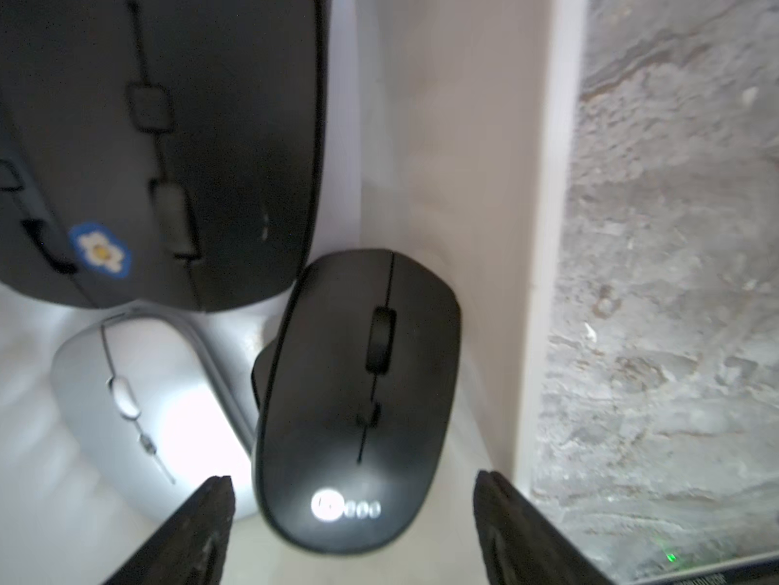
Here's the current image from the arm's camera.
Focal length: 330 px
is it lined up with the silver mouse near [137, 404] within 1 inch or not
No
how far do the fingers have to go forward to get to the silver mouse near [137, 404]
Close to 1.0 inches.
